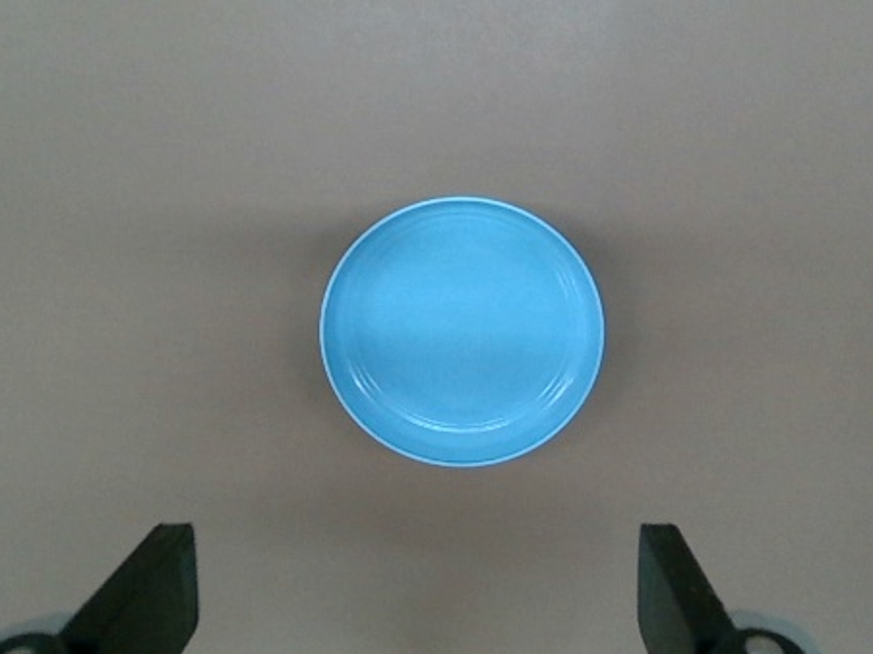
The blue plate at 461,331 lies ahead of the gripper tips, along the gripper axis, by 37.9cm.
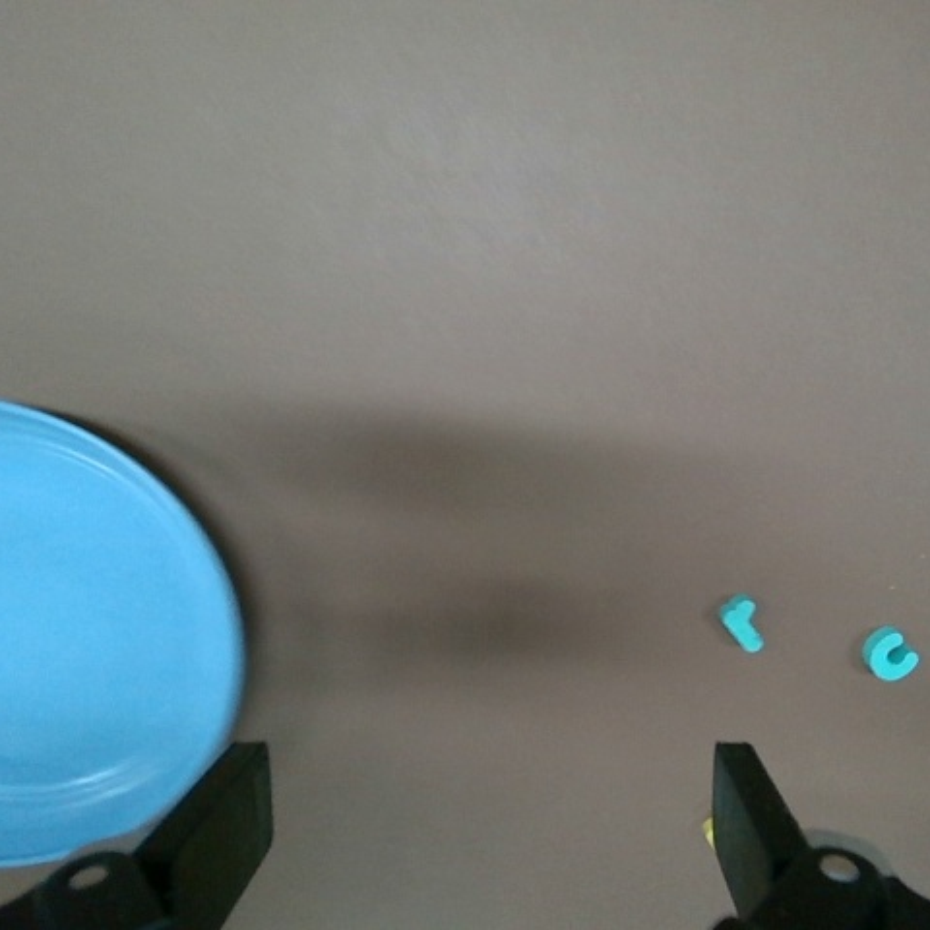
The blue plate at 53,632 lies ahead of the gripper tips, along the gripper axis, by 15.4cm.
